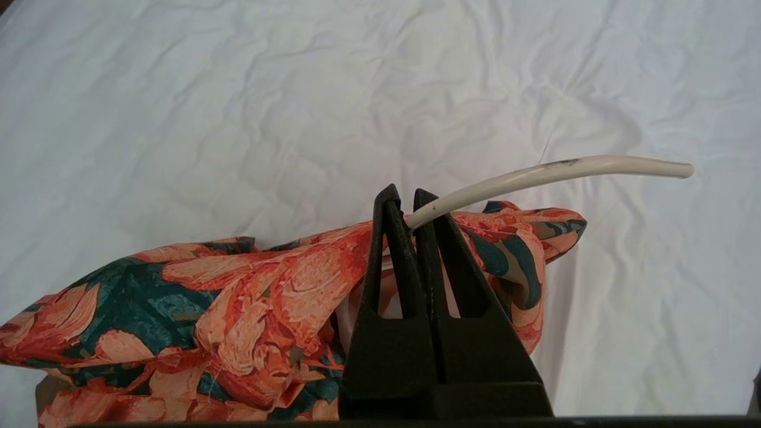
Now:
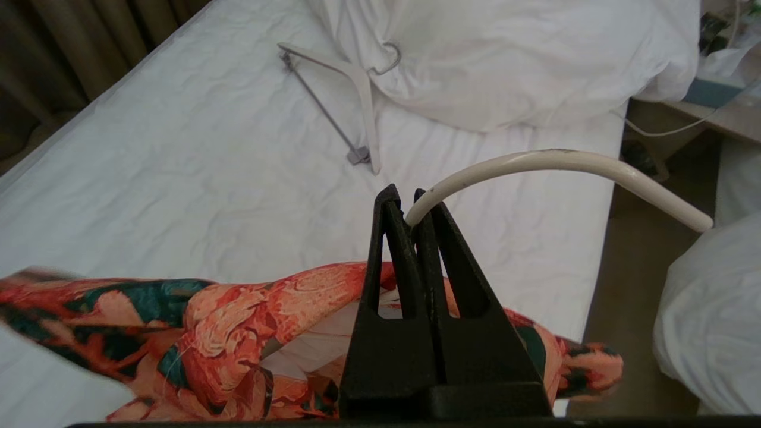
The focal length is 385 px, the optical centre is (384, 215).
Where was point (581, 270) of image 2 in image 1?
out of view
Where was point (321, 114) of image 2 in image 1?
out of view
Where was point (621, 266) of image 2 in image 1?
out of view
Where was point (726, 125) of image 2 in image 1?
out of view
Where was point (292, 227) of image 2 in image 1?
[359, 80]
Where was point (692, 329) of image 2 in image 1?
out of view
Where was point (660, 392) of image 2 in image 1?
out of view
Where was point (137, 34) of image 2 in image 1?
out of view
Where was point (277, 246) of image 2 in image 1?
[340, 107]
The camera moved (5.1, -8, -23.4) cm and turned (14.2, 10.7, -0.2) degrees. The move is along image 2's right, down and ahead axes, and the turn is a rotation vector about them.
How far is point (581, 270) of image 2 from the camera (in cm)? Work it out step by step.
In image 1: out of view, so can't triangulate
Depth by eye ≈ 81.8 cm
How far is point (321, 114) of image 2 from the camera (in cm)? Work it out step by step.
In image 1: out of view, so can't triangulate
Depth by eye ≈ 94.3 cm
